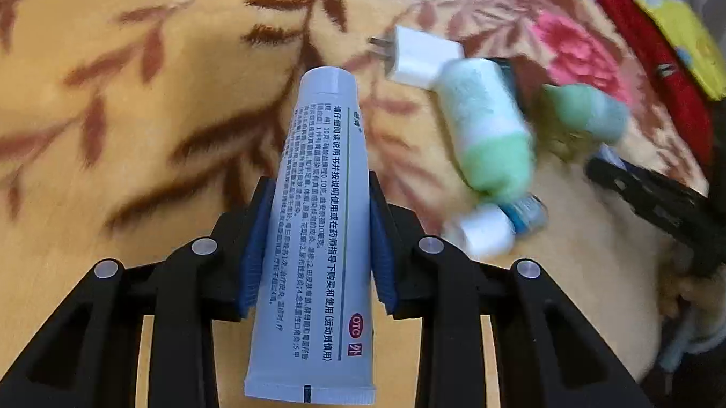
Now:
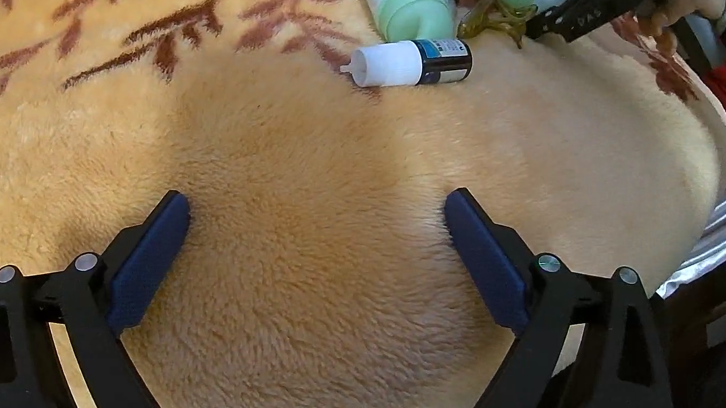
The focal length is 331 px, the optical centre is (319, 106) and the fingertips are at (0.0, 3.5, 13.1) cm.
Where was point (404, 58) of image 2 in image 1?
[498, 233]
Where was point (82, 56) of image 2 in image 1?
[118, 170]
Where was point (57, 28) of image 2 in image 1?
[72, 105]
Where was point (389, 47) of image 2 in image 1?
[485, 218]
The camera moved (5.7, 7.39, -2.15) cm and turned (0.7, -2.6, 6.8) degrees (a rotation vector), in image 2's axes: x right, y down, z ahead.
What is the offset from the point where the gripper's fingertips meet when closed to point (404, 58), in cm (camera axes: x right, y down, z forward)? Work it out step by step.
In image 1: (498, 233)
Lens distortion: too large to triangulate
Estimated depth: about 15.0 cm
Right of the camera: about 4.0 cm
Down from the camera: about -2.2 cm
From the fingertips = (right, down, depth) - fingertips = (4.0, -2.2, 15.0) - (0.0, 3.5, 13.1) = (4.0, -5.7, 1.9) cm
Between the fingers? no
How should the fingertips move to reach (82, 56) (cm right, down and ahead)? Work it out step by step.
In image 1: (118, 170)
Lens distortion: too large to triangulate
Estimated depth: about 16.0 cm
Right of the camera: about -14.2 cm
Down from the camera: about -3.0 cm
From the fingertips = (right, down, depth) - fingertips = (-14.2, -3.0, 16.0) - (0.0, 3.5, 13.1) = (-14.2, -6.5, 2.9) cm
Between the fingers? no
